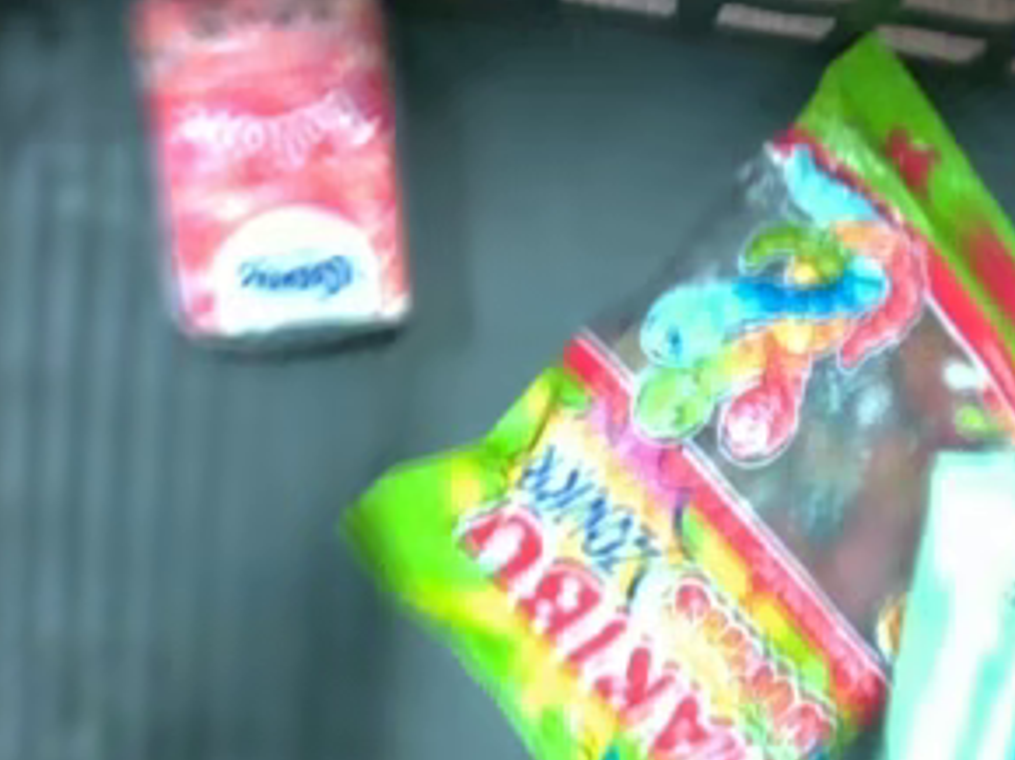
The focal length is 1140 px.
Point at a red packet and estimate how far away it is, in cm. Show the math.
Position in the image: (257, 54)
Opposite edges: (159, 176), (394, 142)
Size in the image = sqrt((394 - 159)^2 + (176 - 142)^2) = 237 px
True size: about 5.4 cm
Distance = focal length * true size / size in the image = 1140 * 5.4 / 237 = 26.0 cm
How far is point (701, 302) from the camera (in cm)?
27.0
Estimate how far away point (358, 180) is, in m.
0.252
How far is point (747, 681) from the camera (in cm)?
28.4
